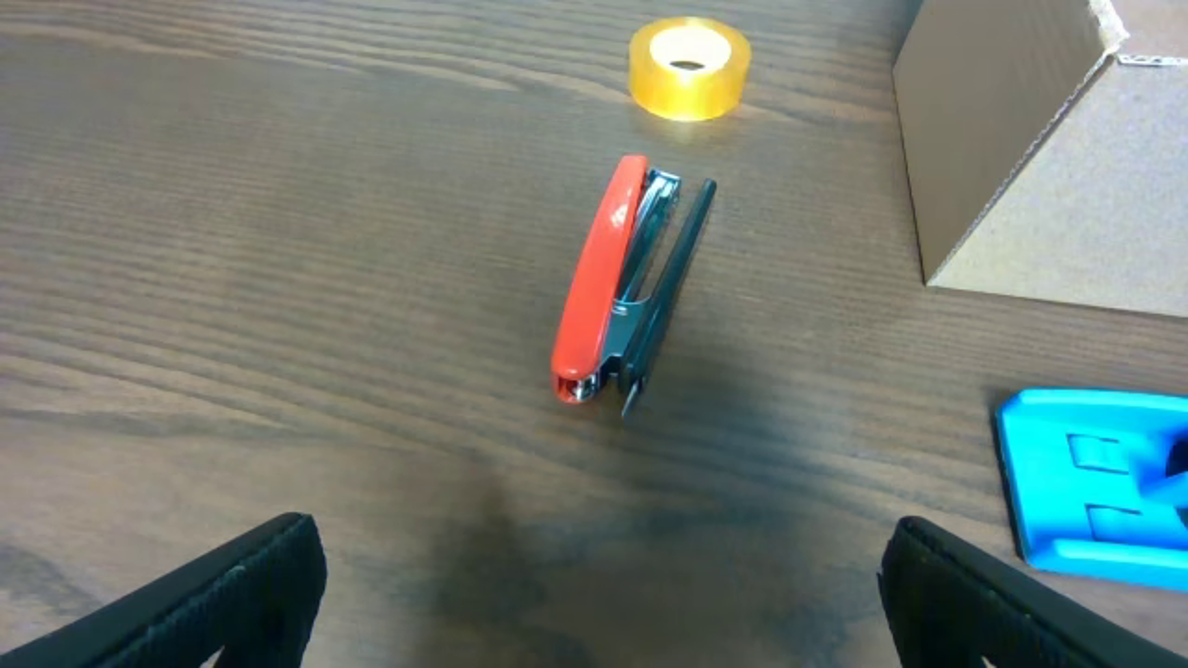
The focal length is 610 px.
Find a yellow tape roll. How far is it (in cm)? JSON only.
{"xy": [691, 52], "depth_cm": 28.2}
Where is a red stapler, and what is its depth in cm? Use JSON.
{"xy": [613, 331], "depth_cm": 19.6}
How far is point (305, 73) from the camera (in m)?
0.293
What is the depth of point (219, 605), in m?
0.074
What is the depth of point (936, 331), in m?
0.218
